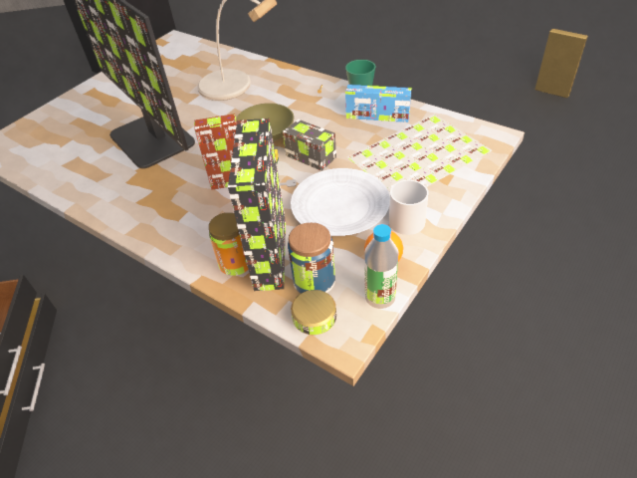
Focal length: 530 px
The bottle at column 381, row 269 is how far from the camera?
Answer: It's about 0.94 m away.
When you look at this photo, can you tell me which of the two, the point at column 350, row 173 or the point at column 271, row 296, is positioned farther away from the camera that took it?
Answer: Looks like the point at column 350, row 173.
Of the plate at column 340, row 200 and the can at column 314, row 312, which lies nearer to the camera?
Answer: The can is nearer.
